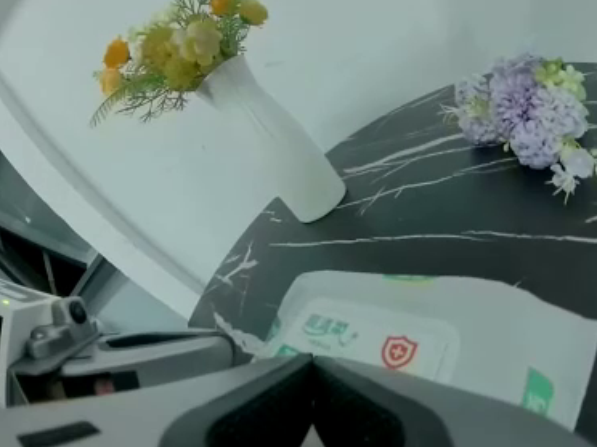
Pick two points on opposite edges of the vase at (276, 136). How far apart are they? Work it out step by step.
True size ≈ 8.1 cm
Opposite edges: (248, 159), (296, 121)
Size in pixels = √((296 − 248)² + (159 − 121)²) = 61 px
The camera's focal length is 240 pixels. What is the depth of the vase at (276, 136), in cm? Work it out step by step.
Distance = focal length × true size ÷ size in pixels = 240 × 8.1 ÷ 61 = 31.9 cm
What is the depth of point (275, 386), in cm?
8.2
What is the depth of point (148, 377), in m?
0.110
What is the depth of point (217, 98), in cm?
25.9
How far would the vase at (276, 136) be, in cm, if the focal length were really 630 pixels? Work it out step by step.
Distance = focal length × true size ÷ size in pixels = 630 × 8.1 ÷ 61 = 83.7 cm
